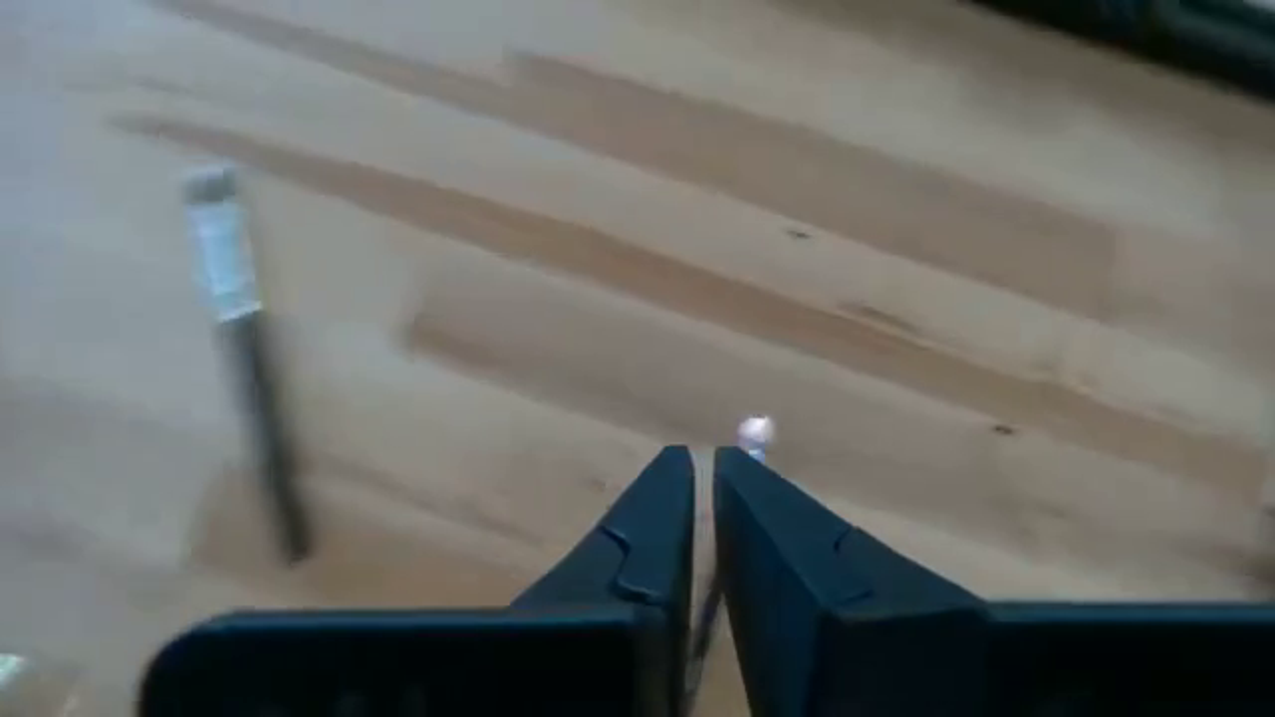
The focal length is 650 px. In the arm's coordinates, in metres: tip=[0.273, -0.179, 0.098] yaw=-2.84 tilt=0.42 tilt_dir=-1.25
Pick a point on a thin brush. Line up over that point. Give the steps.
Thin brush: pixel (752, 433)
Going straight down, the gripper lands at: (685, 434)
Error right in the picture ≈ 0.023 m
Error up in the picture ≈ 0.000 m
Picture right, in the arm's axes = (cos(yaw), sin(yaw)) = (cos(-2.84), sin(-2.84)) = (-0.955, -0.297)
Picture up, in the arm's axes = (-sin(yaw), cos(yaw)) = (0.297, -0.955)
Move = error right × picture right + error up × picture up = 0.023 × (-0.955, -0.297) + 0.000 × (0.297, -0.955) = (-0.022, -0.007) m
Target = tip + move = (0.273, -0.179) + (-0.022, -0.007) = (0.251, -0.186) m
Distance to move = √((-0.022)² + (-0.007)²) = 0.023 m
Lined up before the move (within 0.02 m)? 0.023 ≥ 0.02, so no
